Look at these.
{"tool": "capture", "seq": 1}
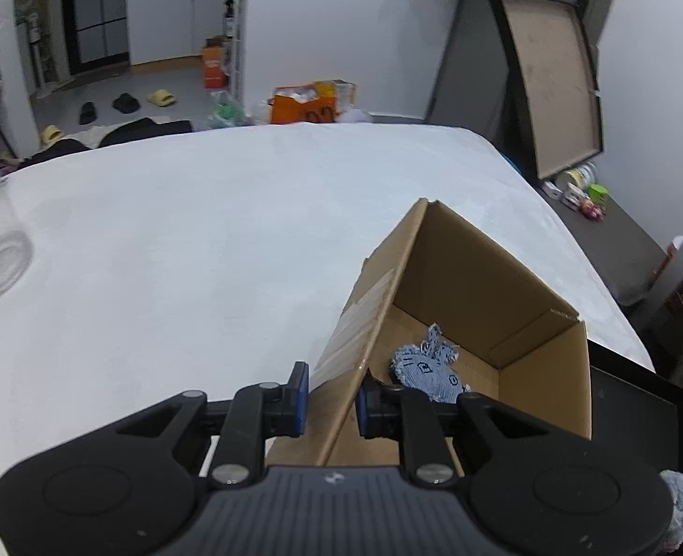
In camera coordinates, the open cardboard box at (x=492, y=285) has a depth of 22.2 cm.
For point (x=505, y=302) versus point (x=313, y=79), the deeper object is point (x=313, y=79).
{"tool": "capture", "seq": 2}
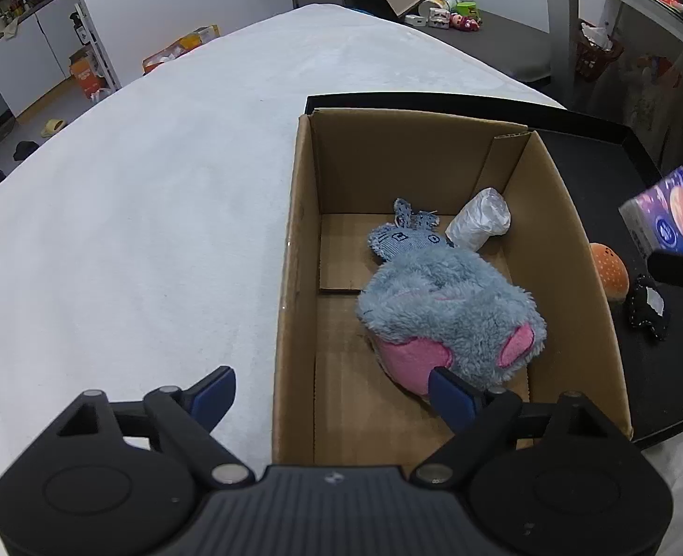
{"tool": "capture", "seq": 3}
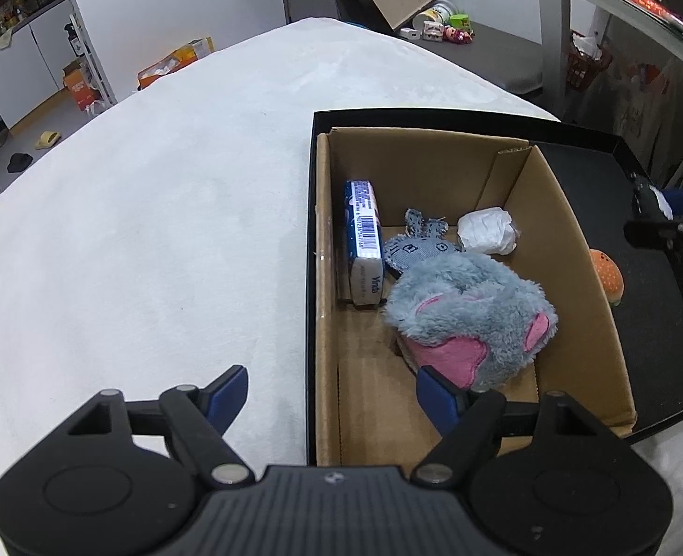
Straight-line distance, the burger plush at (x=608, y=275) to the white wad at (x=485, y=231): 12.5 cm.
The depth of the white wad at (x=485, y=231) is 24.0 cm.
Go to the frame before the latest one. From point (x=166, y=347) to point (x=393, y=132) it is 21.9 cm.
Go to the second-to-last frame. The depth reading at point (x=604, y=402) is 12.6 cm.
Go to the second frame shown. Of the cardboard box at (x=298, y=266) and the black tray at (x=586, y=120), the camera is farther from the black tray.
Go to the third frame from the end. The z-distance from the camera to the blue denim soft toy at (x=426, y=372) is 20.7 cm.
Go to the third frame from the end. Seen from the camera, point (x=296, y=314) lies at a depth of 32.6 cm.
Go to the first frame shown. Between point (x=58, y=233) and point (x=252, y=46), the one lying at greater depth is point (x=252, y=46).
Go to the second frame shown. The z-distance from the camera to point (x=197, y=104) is 40.5 cm.
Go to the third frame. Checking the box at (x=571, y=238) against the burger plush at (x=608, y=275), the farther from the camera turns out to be the burger plush.
